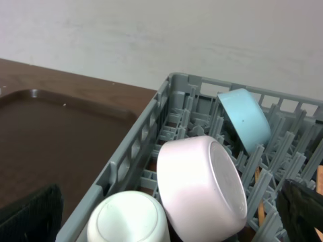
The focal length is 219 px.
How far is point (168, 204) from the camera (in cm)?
18.9
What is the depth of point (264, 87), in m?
0.566
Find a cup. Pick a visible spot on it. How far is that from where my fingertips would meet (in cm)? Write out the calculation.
Where the fingertips would meet: at (166, 199), depth ≈ 9.5 cm
Cup: at (129, 218), depth ≈ 16.4 cm
Forward = object depth − fingertip depth = 16.4 − 9.5 = 6.9 cm
Right of the fingertips ≈ -2.8 cm
Down from the fingertips ≈ 4.0 cm
Distance = √(forward² + right² + down²) = √(6.9² + (-2.8)² + 4.0²) = 8.5 cm
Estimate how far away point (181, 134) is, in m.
0.411
